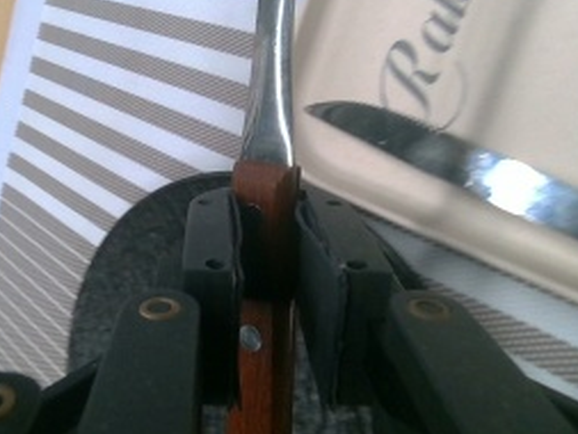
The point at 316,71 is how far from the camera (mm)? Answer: 203 mm
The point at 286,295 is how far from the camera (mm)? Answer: 103 mm
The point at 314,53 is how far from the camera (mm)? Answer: 202 mm
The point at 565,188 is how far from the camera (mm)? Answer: 164 mm
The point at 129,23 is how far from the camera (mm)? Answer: 262 mm
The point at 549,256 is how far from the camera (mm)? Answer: 165 mm
